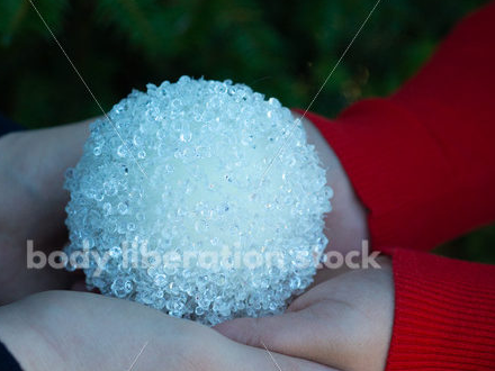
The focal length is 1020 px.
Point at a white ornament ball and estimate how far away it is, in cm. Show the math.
Pixel: (198, 202)
Edge pixels: (65, 184), (322, 216)
Span in the image = √((322 − 65)² + (216 − 184)²) = 259 px
Physical span ≈ 9.8 cm
Distance from the camera = focal length × physical span / span in the image = 1020 × 9.8 / 259 = 38.6 cm
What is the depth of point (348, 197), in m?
0.47
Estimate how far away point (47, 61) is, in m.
0.55
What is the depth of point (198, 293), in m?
0.39
